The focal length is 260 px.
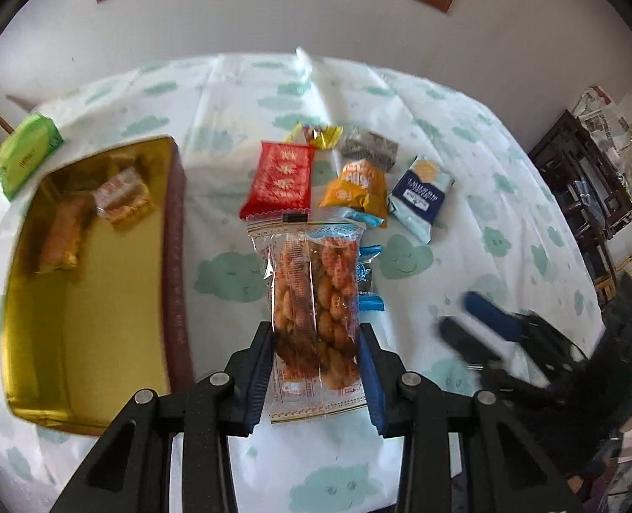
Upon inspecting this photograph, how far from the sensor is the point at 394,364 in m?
0.086

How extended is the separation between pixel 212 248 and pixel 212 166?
98mm

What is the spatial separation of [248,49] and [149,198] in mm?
1070

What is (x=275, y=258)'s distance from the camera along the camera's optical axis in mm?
120

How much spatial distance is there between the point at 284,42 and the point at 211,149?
1.007 meters

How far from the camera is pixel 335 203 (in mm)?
227

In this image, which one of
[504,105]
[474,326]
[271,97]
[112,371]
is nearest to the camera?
[112,371]

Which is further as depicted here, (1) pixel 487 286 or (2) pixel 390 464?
(1) pixel 487 286

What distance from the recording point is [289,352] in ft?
0.365

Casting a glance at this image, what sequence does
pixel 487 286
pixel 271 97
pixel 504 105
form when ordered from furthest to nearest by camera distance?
pixel 504 105
pixel 271 97
pixel 487 286

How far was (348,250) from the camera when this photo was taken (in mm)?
121

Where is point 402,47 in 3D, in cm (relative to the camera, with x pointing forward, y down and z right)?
(90.3, -101.4, 41.4)

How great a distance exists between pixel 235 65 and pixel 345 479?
58.7cm

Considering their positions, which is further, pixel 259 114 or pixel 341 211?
pixel 259 114

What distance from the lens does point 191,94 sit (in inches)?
12.04

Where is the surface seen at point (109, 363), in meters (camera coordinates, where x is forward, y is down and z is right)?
(0.143, 0.083, -0.162)

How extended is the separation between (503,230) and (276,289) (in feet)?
1.115

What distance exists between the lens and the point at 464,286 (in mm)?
237

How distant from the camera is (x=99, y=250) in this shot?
18.0 centimetres

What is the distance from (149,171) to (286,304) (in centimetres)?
21.5

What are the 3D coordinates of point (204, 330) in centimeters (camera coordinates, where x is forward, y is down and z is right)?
(17.5, 5.4, -8.3)

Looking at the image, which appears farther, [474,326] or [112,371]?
[474,326]

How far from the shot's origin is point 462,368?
0.639 ft
